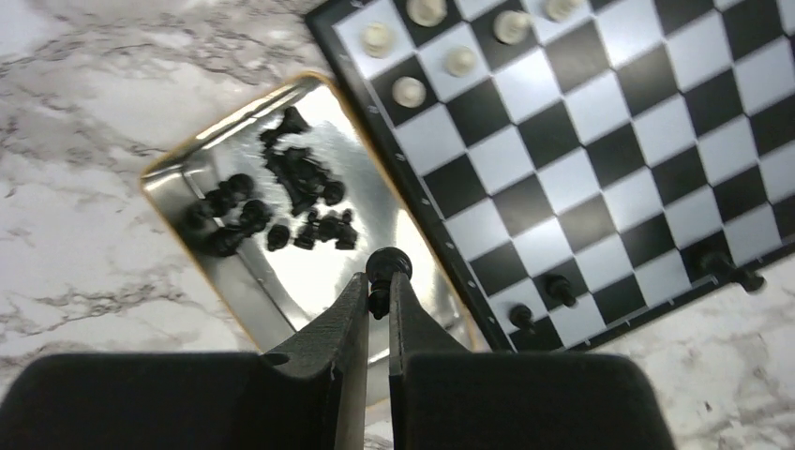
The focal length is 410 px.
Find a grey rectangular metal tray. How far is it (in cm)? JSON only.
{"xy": [277, 286], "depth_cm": 28.0}
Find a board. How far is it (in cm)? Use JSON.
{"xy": [589, 163], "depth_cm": 24.8}
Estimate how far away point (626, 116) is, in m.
0.240
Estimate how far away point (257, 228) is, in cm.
25.3
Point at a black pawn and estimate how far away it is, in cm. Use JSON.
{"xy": [559, 286], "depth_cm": 26.9}
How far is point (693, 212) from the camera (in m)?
0.260
